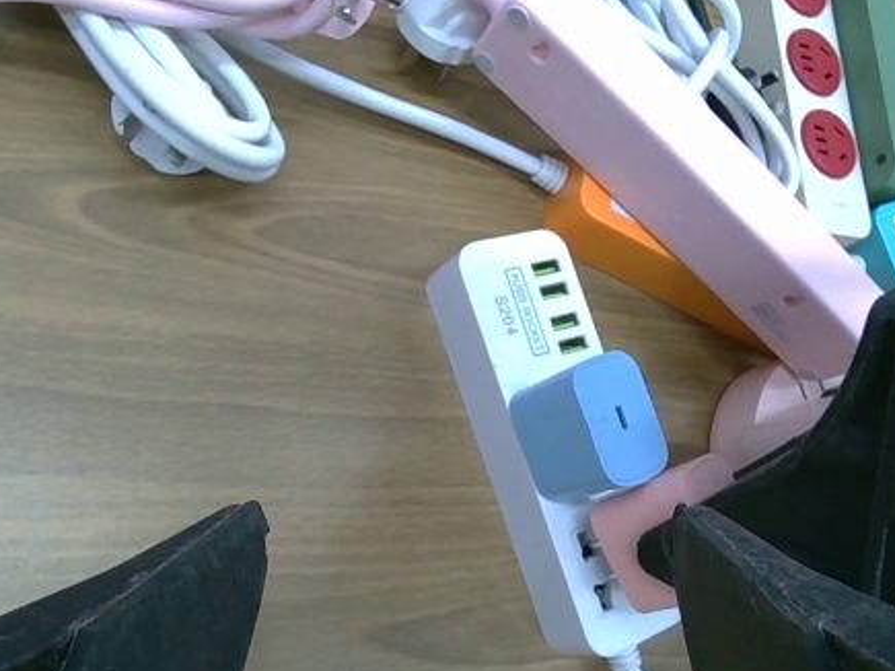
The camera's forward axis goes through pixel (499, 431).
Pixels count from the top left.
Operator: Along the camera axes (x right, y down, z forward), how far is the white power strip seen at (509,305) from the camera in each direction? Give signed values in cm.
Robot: (0.3, -4.6, 29.3)
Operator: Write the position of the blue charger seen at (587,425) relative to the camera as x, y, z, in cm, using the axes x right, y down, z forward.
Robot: (2.7, -0.2, 24.9)
